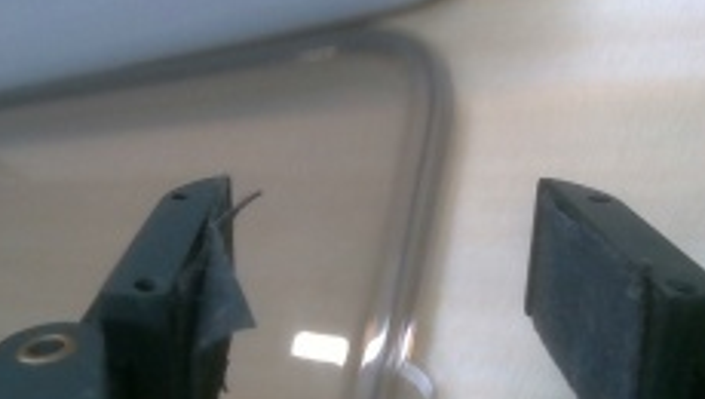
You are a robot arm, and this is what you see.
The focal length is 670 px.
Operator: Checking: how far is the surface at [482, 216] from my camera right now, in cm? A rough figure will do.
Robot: 16 centimeters
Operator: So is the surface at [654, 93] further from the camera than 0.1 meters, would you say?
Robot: yes
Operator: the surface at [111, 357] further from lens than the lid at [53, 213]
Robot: no
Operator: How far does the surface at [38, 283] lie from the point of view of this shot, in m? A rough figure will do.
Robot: 0.21 meters
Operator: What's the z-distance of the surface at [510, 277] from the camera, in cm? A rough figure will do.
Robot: 15 centimeters
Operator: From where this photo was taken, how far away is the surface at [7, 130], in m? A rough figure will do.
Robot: 0.27 meters
